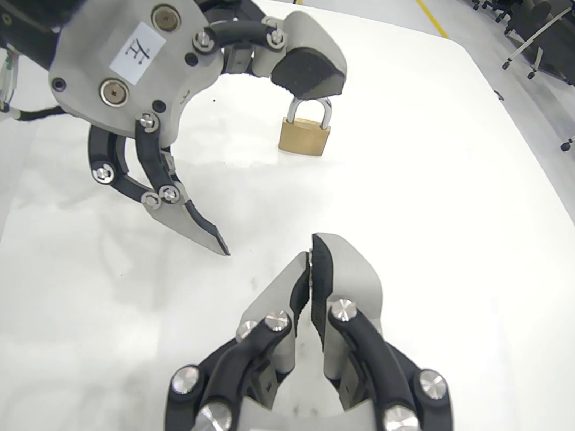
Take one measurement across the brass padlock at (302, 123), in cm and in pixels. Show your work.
Actual size ~ 4.4 cm
Edge pixels: (283, 120), (330, 128)
Apparent size = sqrt((330 - 283)**2 + (128 - 120)**2) = 48 px
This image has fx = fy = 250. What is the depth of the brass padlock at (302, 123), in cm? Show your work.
Distance = focal length * actual size / apparent size = 250 * 4.4 / 48 = 22.9 cm
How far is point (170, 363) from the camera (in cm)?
15.5
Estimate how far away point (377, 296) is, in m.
0.098
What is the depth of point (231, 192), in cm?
21.9
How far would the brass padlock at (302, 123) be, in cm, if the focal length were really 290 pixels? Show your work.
Distance = focal length * actual size / apparent size = 290 * 4.4 / 48 = 26.6 cm
